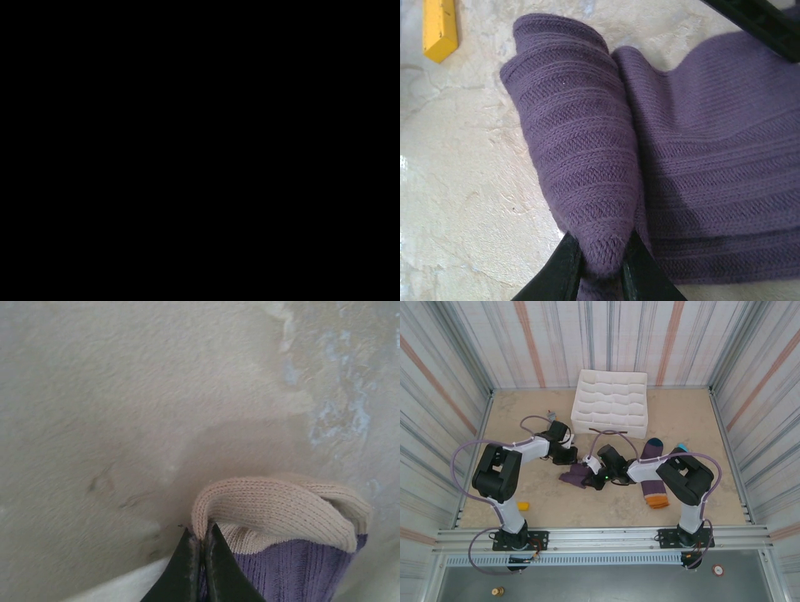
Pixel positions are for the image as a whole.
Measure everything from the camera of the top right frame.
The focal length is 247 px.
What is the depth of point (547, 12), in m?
0.186
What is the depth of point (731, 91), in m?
0.102
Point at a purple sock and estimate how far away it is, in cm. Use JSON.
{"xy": [575, 125], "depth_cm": 8.5}
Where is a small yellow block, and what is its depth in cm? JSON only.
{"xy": [438, 28], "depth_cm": 22.7}
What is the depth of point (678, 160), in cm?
10.1
